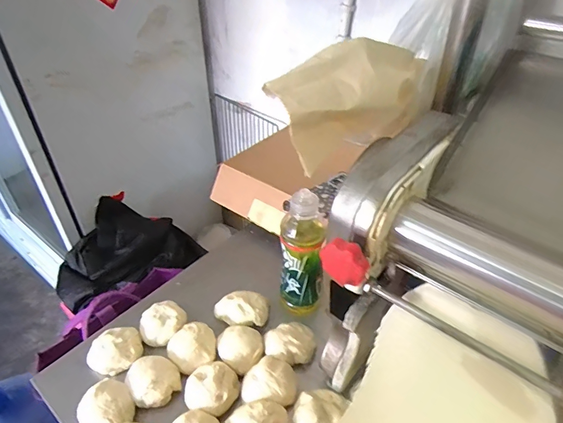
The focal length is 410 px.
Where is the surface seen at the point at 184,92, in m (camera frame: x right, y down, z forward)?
(-0.301, -0.367, 1.265)

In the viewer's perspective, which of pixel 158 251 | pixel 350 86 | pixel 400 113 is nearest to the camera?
pixel 350 86

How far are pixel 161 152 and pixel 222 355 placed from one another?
3.033 feet

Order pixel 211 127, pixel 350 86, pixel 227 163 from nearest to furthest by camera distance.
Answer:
pixel 350 86
pixel 227 163
pixel 211 127

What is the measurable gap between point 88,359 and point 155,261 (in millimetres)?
498

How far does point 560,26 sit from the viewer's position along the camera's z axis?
45.2cm

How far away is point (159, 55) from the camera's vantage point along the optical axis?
1.115 m

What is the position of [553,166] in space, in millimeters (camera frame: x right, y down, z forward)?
(277, -46, 416)

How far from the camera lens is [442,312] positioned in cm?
39.9

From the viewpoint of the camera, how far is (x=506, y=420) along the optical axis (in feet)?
1.069

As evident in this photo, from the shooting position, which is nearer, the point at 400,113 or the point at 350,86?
the point at 350,86

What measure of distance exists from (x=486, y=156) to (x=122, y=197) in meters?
1.018

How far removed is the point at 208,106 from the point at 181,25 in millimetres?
282

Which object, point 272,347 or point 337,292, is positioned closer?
point 337,292

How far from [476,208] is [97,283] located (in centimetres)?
93.1

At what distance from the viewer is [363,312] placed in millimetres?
470

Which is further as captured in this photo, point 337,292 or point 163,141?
point 163,141

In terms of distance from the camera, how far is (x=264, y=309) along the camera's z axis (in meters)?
0.680

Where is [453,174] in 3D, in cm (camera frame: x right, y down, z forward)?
(18.6, -4.0, 44.2)

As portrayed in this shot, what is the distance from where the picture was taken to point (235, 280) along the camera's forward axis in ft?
2.469

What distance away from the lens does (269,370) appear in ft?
1.856

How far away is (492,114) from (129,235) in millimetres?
929

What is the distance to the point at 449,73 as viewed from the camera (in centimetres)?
52.0
